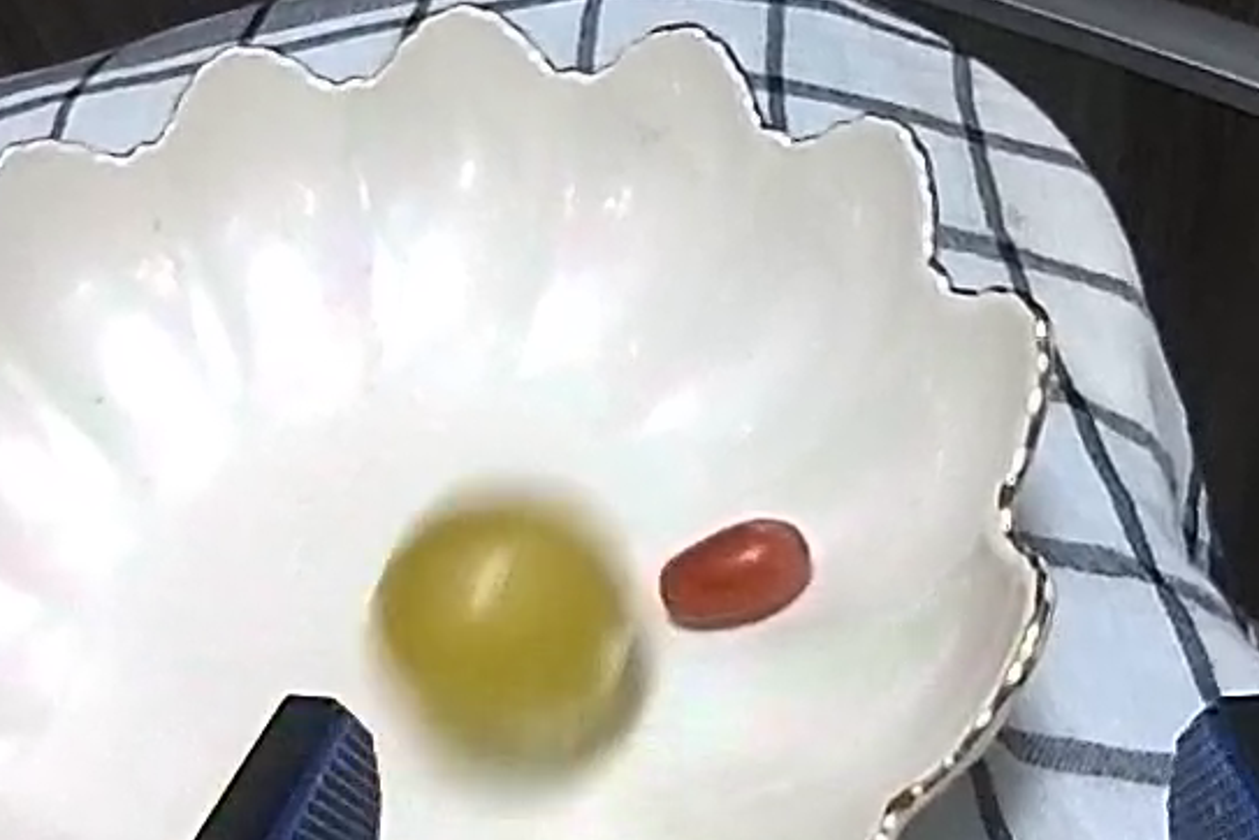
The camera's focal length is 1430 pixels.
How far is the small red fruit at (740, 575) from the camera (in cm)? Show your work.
Physical size ≈ 3.1 cm
Opposite edges: (665, 609), (807, 546)
Size in pixels = √((807 − 665)² + (609 − 546)²) = 155 px
Depth = focal length × physical size ÷ size in pixels = 1430 × 3.1 ÷ 155 = 28.6 cm
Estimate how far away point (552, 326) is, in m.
0.34
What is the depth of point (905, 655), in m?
0.24
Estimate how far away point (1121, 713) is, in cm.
26.1
